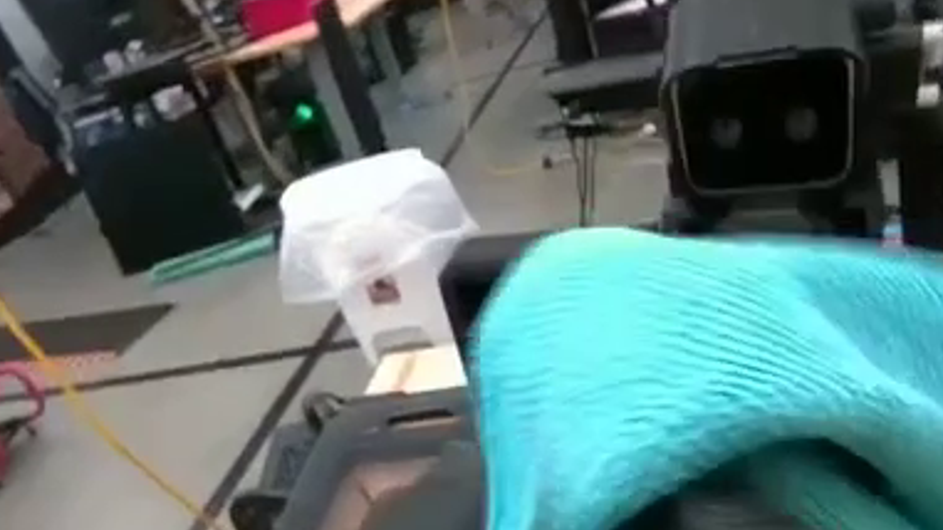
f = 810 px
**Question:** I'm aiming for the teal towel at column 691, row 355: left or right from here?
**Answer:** right

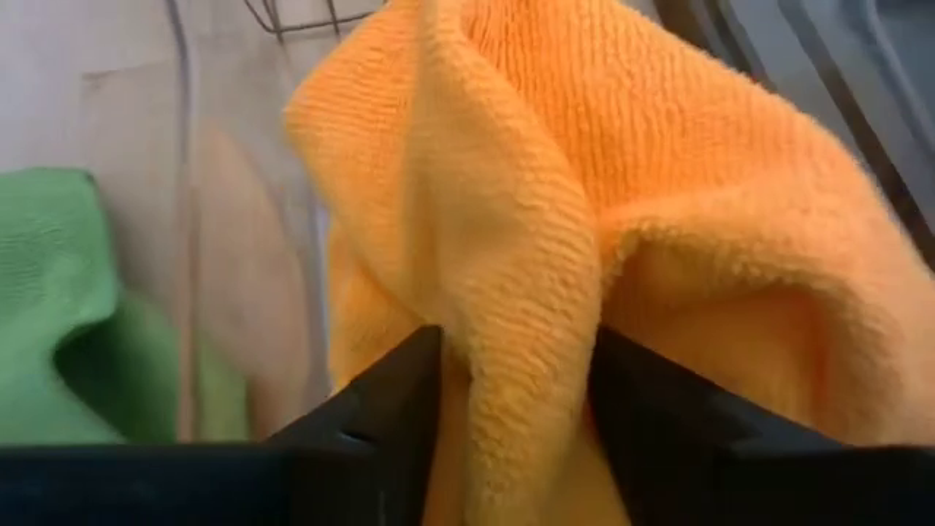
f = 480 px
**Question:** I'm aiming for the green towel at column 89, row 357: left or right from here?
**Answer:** left

